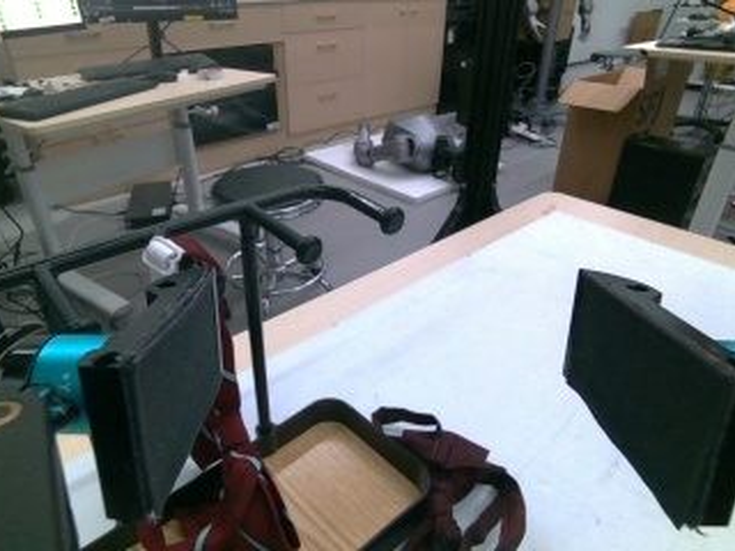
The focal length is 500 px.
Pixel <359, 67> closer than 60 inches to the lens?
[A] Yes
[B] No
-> B
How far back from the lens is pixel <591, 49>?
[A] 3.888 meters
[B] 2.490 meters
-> A
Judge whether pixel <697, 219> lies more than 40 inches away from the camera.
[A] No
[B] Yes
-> B
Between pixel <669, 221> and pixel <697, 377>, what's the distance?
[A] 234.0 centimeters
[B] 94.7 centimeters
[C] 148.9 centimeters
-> A
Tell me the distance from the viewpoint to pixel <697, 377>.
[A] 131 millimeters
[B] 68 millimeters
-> B
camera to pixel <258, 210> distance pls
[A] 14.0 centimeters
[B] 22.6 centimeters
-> B
